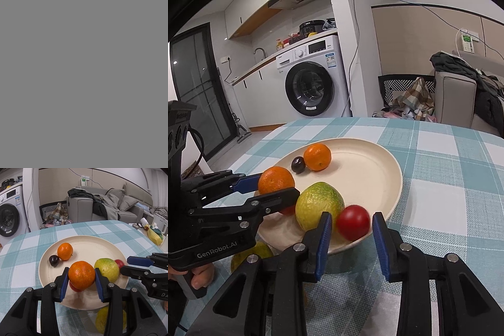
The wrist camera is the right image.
Please work out how wide the red tomato @ column 352, row 225 is. (in cm) Round it. Digits only.

3

Give the depth of the red tomato @ column 352, row 225 relative to the camera. (in cm) Round it. Digits only.

11

